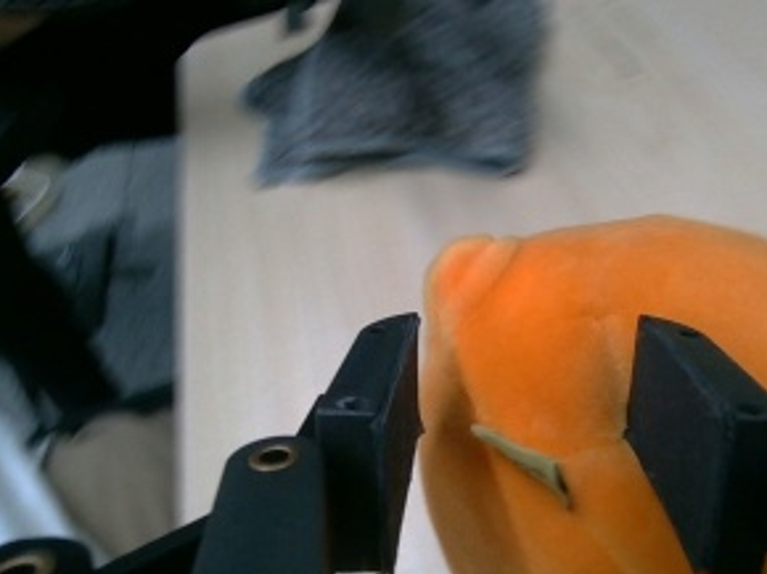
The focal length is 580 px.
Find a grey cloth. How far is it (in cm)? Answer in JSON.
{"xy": [411, 96], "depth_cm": 28.8}
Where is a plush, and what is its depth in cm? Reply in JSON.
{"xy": [580, 514], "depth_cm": 11.1}
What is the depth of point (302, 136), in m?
0.292
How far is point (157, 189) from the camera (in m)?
1.439
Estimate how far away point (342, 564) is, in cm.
7.6
